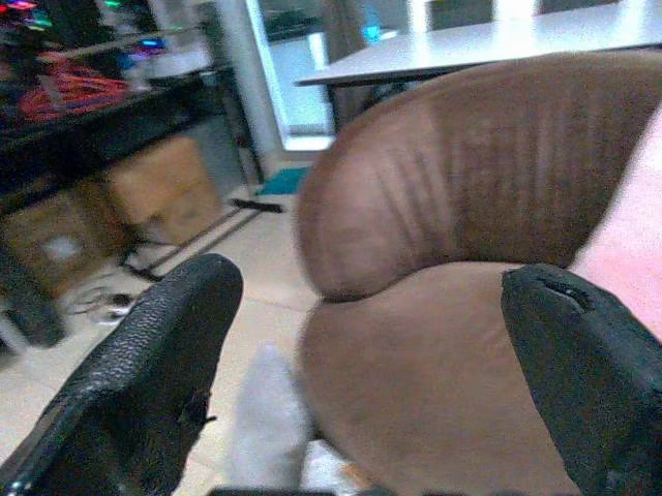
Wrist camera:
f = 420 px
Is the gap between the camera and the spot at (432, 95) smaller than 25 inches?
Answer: No
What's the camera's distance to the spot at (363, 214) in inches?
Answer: 30.7
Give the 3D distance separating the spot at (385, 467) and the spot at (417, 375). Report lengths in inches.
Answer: 5.3
